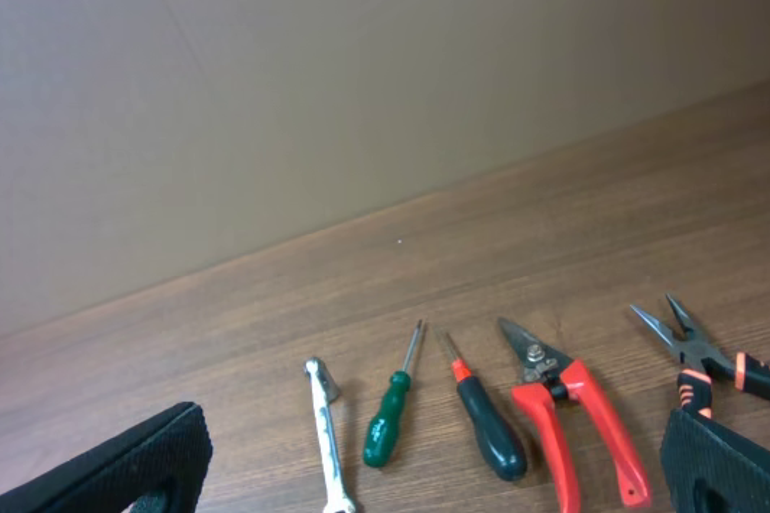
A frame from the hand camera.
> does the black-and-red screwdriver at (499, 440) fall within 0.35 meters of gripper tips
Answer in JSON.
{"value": true}
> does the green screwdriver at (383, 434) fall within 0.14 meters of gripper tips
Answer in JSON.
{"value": false}
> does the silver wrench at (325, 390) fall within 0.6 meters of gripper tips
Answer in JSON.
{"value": true}
